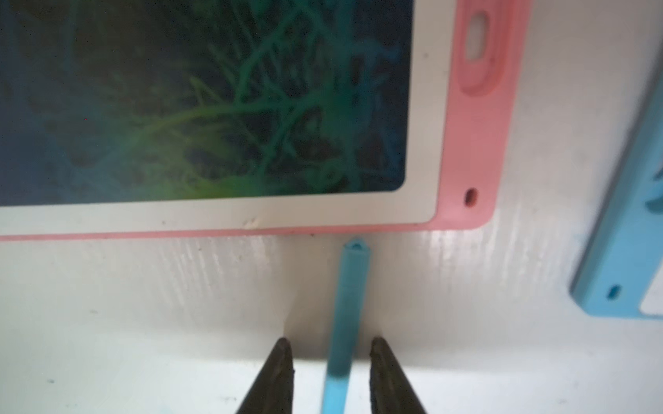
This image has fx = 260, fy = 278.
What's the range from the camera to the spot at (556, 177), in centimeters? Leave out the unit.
6.8
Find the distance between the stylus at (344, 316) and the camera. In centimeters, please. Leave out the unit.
8.8
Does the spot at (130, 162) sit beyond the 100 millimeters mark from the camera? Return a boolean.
False
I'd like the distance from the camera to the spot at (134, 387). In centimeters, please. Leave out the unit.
10.9
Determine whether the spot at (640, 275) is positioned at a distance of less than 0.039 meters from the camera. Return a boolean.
False
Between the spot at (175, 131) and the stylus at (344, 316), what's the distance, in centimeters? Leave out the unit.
7.1
